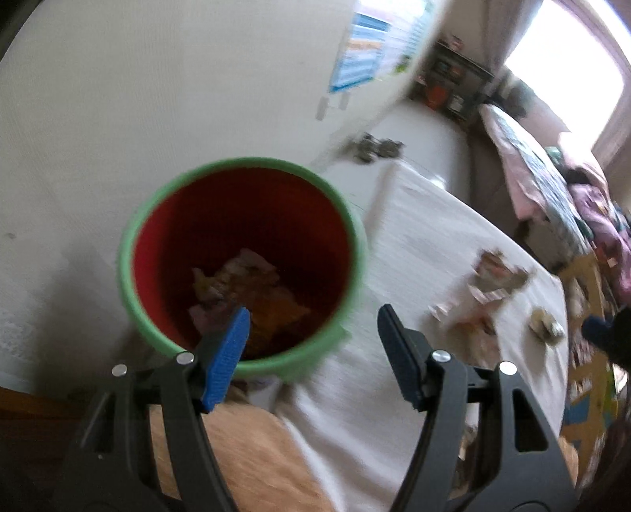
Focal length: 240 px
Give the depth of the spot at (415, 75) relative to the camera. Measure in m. 1.578 meters
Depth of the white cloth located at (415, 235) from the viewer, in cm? 31.1 centimeters
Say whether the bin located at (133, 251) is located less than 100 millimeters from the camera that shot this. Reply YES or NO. NO
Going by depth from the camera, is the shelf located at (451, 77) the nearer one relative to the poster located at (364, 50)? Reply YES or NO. NO
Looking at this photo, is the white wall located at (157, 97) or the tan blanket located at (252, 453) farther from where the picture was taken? the white wall
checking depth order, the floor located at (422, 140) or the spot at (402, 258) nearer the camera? the spot at (402, 258)
